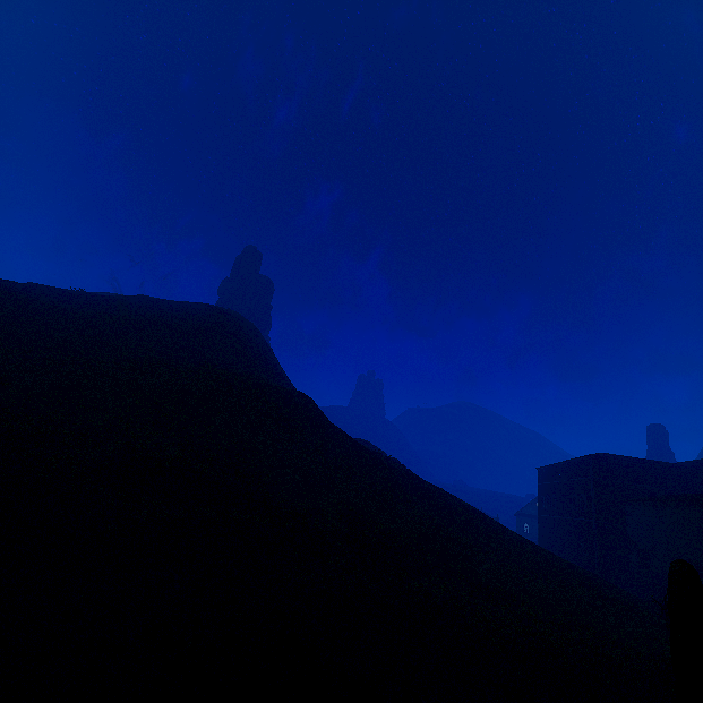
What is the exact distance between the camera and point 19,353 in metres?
21.9

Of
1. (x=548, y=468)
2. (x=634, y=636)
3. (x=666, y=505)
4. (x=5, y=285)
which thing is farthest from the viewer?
(x=548, y=468)

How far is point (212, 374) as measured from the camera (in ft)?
82.9

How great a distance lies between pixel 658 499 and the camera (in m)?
29.5

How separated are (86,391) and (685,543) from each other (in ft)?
132

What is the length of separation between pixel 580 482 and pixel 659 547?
9905 millimetres

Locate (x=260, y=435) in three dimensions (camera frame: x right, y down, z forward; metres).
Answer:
(-5.75, 5.32, 23.02)

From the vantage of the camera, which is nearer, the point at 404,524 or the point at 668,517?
the point at 404,524

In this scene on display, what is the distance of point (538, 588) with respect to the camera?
19612 millimetres

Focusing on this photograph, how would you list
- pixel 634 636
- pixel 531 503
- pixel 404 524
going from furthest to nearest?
pixel 531 503 → pixel 404 524 → pixel 634 636

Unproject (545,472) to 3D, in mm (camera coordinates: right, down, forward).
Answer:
(25975, 16277, 48888)

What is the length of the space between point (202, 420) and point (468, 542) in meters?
18.1

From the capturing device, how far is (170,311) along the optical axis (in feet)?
131

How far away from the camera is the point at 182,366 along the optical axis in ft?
85.2

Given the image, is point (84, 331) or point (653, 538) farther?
point (653, 538)

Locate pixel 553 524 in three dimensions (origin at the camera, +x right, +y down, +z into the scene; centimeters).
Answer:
(2459, 2116, 4453)

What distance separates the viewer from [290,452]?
81.0 ft

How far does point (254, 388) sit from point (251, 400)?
1.40 metres

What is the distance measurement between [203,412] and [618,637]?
21.5 m

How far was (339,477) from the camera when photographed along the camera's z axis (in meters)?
25.2

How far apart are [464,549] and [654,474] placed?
87.6ft

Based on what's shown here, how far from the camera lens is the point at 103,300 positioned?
123ft

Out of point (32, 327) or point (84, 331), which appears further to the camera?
point (84, 331)
